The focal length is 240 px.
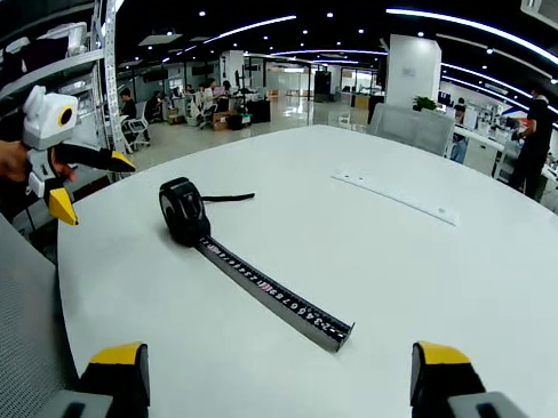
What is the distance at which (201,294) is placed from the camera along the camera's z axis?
25.2cm

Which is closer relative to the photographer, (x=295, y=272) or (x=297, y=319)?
(x=297, y=319)

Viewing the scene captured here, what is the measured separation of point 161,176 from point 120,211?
6.91 inches

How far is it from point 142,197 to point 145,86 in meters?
6.259

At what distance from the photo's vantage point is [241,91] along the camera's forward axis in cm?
472.2

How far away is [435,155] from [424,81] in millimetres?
4588

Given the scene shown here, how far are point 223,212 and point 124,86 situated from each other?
21.294ft

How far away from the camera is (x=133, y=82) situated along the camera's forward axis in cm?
469.8

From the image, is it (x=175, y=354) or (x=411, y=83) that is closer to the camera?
(x=175, y=354)

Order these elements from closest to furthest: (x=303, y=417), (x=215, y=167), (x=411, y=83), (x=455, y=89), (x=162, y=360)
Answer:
1. (x=303, y=417)
2. (x=162, y=360)
3. (x=215, y=167)
4. (x=411, y=83)
5. (x=455, y=89)

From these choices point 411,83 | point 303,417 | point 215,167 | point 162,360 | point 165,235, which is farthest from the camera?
point 411,83

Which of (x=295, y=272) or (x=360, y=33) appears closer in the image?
(x=295, y=272)

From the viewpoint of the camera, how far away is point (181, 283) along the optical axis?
10.42 inches

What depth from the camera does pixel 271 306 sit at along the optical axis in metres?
0.233

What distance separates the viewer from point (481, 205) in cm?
46.7

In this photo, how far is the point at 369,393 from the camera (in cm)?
15.1

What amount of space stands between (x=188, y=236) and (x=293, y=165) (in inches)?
14.66

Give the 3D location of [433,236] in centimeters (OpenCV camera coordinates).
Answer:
(26.3, 4.2, 34.8)

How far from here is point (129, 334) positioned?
195mm

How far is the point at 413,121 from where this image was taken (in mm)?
1115

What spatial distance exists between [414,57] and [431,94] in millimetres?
891

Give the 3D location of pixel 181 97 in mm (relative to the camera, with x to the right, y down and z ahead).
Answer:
(-2301, -2698, 4988)

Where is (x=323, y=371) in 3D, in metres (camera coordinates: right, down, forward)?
(0.039, 0.142, 0.174)
